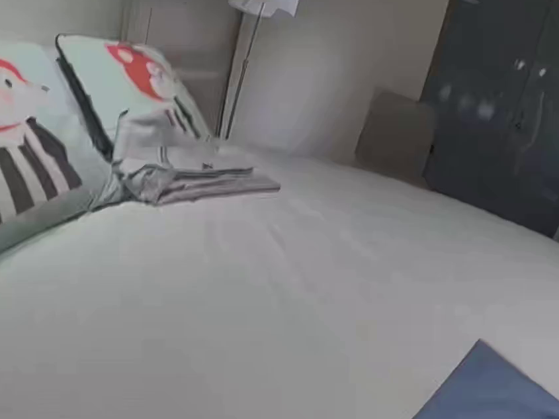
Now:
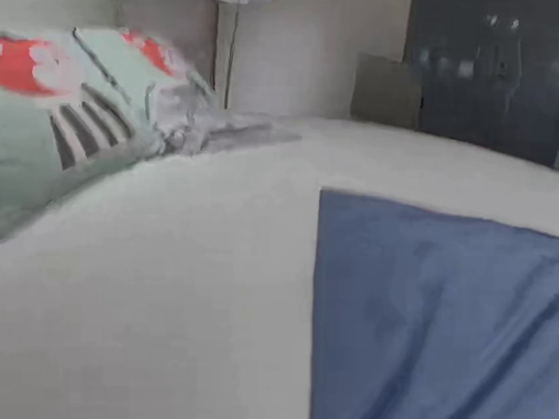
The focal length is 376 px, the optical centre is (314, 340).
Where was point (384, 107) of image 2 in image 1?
[391, 152]
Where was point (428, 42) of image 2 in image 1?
[451, 79]
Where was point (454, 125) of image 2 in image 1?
[463, 172]
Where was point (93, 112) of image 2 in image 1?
[35, 155]
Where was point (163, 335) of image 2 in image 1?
out of view
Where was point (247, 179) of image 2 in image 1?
[188, 256]
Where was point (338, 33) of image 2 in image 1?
[358, 62]
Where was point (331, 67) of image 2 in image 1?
[346, 96]
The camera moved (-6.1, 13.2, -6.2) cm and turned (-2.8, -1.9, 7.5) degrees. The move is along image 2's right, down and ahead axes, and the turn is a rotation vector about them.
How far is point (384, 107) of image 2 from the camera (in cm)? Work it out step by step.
Same point in image 1: (391, 152)
Lens distortion: too large to triangulate
Depth by eye ≈ 177.6 cm
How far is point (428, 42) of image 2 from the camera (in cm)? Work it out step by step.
Same point in image 1: (451, 79)
Lens distortion: too large to triangulate
Depth by eye ≈ 207.7 cm
